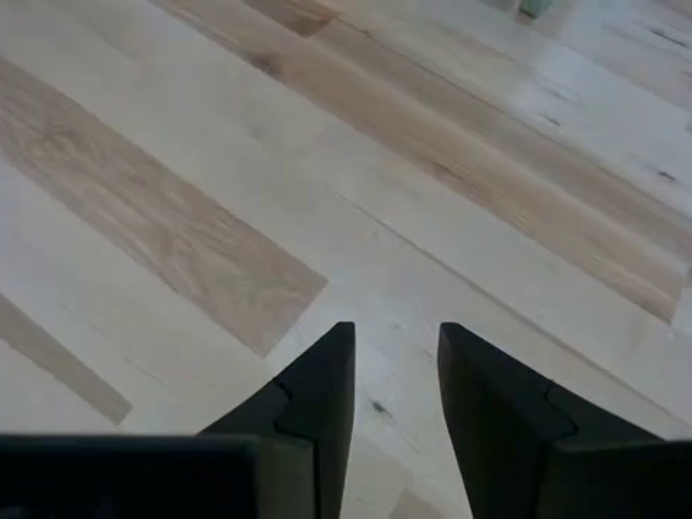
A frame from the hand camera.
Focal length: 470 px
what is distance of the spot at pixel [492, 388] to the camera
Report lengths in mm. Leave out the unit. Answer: 73
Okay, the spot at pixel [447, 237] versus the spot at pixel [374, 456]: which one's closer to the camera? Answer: spot at pixel [374, 456]
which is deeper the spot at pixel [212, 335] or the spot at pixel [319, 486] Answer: spot at pixel [212, 335]
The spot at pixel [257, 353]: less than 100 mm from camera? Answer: nope
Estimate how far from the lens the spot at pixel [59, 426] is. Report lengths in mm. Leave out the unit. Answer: 169
